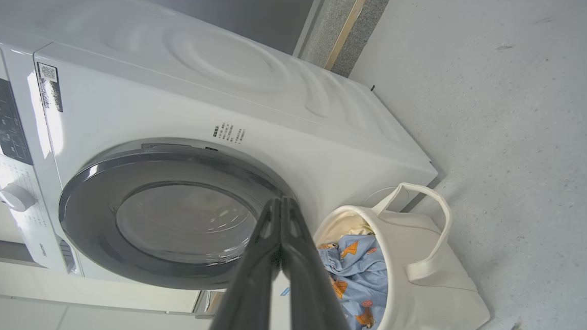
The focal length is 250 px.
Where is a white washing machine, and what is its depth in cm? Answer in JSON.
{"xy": [157, 124], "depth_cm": 38.8}
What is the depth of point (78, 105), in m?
0.357
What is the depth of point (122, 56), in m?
0.383
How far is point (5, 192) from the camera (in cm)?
45.2
